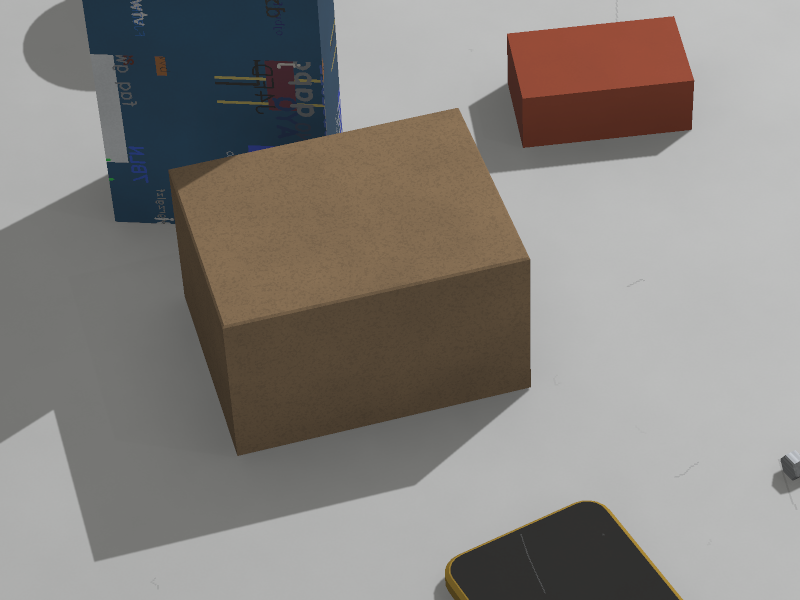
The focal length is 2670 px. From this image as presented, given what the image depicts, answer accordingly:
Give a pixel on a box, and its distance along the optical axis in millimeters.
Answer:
(352, 279), 980 millimeters

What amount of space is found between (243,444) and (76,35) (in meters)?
0.273

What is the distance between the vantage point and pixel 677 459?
3.295 feet

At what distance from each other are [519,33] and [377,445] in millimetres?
223

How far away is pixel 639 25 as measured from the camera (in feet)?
3.766

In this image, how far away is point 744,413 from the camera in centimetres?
102.0

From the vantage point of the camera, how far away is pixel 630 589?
949 mm

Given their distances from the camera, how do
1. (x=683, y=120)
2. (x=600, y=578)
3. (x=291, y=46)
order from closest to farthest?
(x=600, y=578) < (x=291, y=46) < (x=683, y=120)

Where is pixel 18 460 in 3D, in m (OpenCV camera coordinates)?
(-0.145, 0.061, 1.016)

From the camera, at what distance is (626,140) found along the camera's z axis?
1136mm

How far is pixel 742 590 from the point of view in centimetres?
95.8

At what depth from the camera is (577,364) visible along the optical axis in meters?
1.042

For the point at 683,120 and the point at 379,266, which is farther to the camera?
the point at 683,120

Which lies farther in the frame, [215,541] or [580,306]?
[580,306]

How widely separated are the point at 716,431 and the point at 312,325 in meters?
0.162

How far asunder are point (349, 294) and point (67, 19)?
29.8cm

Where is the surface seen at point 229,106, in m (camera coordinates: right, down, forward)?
(-0.068, -0.077, 1.059)

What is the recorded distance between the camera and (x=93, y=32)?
40.93 inches
